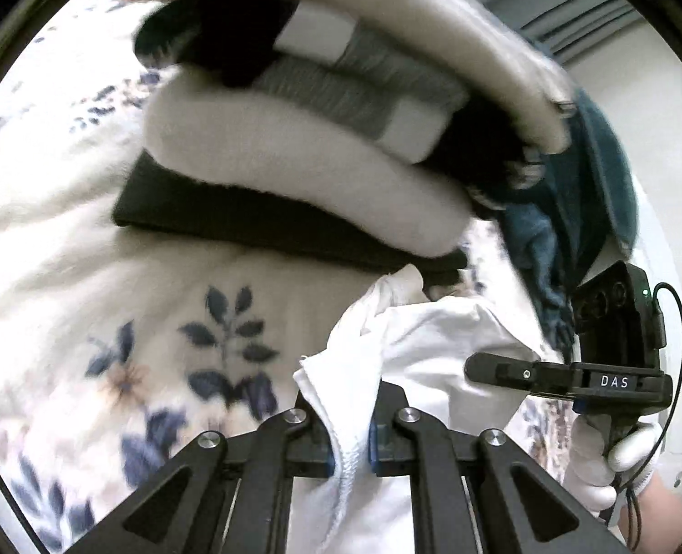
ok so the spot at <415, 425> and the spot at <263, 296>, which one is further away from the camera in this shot spot at <263, 296>
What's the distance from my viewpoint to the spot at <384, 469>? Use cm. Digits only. 6.7
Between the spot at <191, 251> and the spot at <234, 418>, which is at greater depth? spot at <191, 251>
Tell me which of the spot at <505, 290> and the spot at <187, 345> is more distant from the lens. spot at <505, 290>
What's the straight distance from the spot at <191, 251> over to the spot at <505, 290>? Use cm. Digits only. 45.6
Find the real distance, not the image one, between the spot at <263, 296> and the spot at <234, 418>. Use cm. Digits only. 9.0
